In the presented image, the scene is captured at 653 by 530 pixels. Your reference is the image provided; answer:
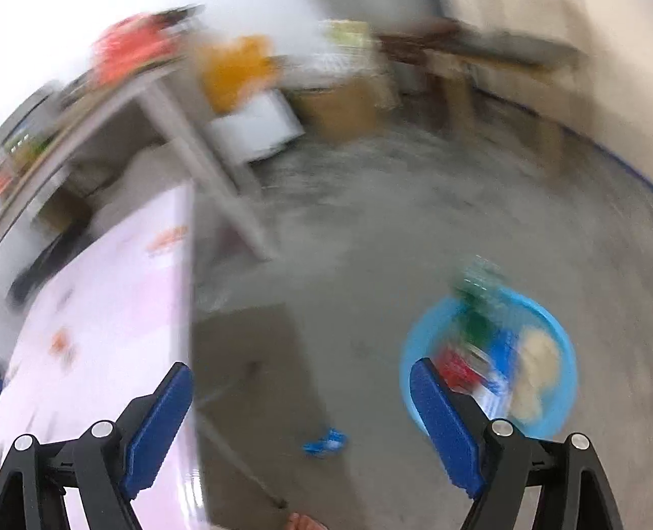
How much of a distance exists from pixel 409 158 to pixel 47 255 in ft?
4.808

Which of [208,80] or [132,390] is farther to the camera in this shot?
[208,80]

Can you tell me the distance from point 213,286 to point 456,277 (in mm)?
789

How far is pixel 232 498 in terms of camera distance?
0.529m

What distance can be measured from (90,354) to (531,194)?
107.6cm

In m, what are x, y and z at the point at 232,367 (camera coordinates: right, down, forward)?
(-0.252, 0.277, 0.783)

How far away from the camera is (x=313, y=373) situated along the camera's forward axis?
2.259 ft

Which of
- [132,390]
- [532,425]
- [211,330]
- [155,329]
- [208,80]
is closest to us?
[132,390]

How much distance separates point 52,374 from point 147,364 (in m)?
0.225

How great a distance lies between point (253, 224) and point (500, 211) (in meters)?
0.739

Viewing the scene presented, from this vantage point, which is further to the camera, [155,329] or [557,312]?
[557,312]

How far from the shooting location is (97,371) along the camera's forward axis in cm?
23.5

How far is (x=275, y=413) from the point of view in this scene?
2.140 ft

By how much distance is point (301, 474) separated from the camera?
0.532 metres

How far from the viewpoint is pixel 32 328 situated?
1.383 feet

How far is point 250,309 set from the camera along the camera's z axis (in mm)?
903

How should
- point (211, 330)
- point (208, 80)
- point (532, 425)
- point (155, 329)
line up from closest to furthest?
1. point (155, 329)
2. point (532, 425)
3. point (211, 330)
4. point (208, 80)

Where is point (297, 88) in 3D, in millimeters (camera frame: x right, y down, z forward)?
(-118, -840, 1305)

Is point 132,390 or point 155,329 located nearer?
point 132,390

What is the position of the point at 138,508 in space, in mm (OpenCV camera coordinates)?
(-120, 161, 129)

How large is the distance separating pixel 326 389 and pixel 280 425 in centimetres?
13.3

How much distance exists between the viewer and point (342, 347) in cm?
70.9

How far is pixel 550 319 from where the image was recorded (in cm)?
35.5
